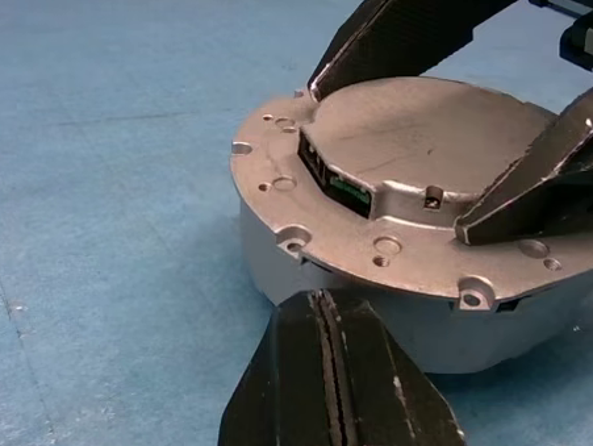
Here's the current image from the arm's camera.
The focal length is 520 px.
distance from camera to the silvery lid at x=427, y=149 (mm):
116
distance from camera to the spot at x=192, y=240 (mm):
153
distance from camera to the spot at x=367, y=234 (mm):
103
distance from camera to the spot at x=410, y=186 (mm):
104
